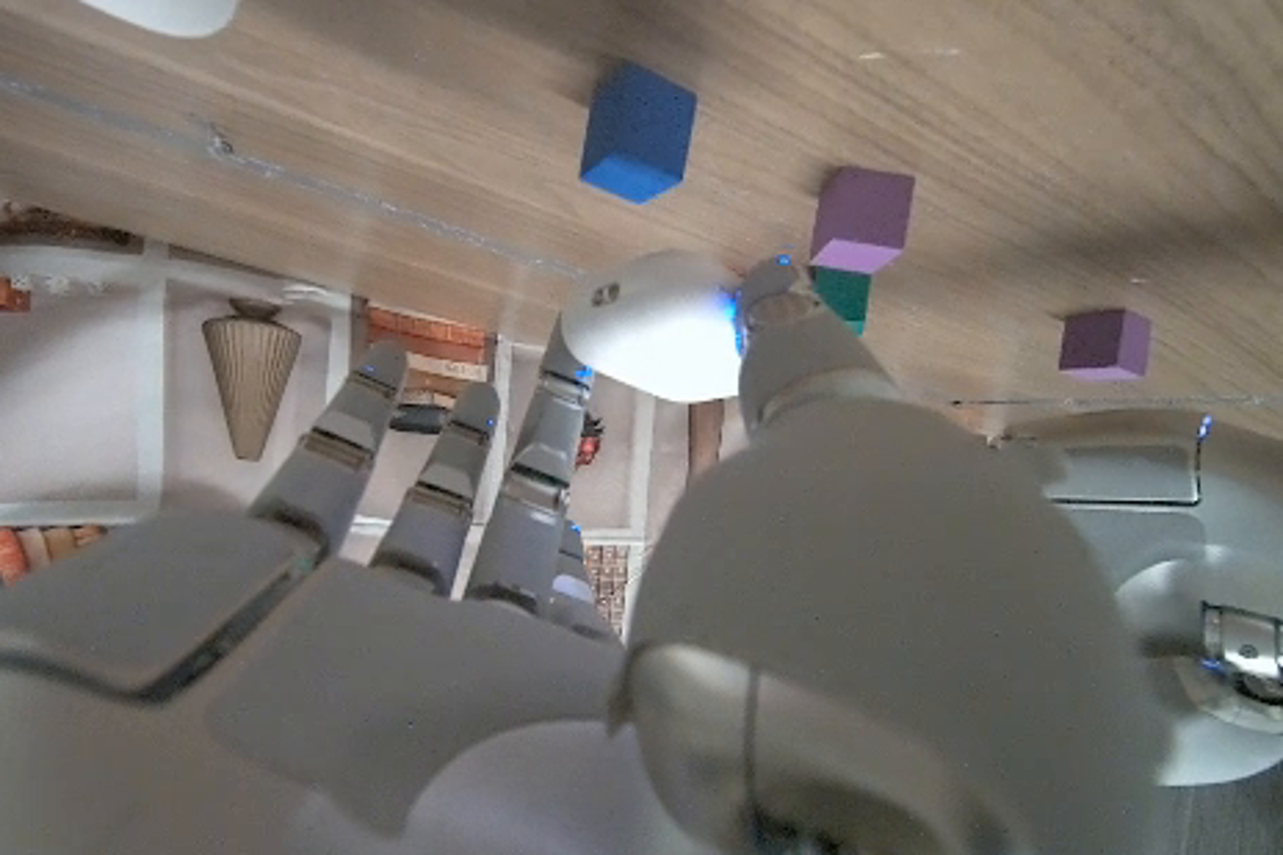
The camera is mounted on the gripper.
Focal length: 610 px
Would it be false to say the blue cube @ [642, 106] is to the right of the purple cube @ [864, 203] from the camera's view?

yes

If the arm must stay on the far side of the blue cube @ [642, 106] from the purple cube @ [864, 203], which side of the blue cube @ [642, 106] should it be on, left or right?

left

